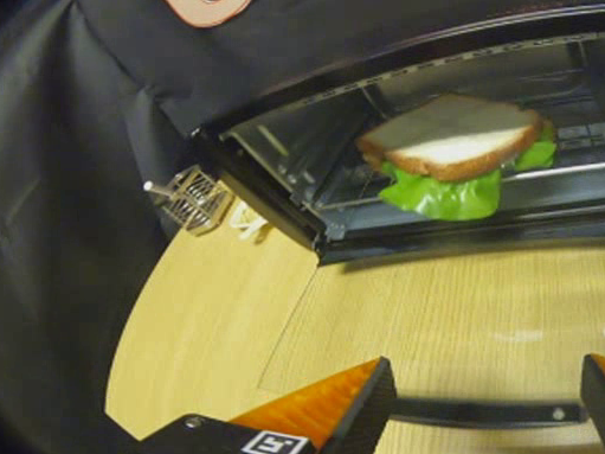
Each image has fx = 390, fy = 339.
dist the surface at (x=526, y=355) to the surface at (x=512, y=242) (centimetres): 9.6
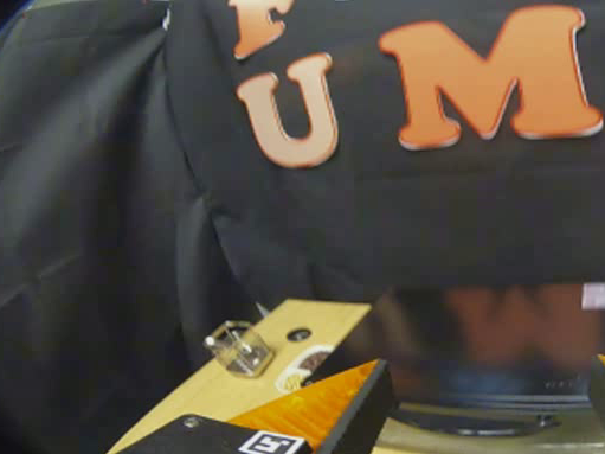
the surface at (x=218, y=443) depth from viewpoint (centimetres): 8.6
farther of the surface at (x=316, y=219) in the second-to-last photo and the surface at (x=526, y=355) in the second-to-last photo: surface at (x=316, y=219) in the second-to-last photo
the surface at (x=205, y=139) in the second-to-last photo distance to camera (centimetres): 31.8
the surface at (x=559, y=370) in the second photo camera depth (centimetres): 27.4
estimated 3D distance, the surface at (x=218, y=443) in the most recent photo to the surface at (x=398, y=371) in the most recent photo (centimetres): 32.8
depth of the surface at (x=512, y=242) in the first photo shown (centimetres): 24.7
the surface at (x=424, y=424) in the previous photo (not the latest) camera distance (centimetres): 21.9
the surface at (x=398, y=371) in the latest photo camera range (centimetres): 37.2
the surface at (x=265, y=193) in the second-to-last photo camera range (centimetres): 37.3
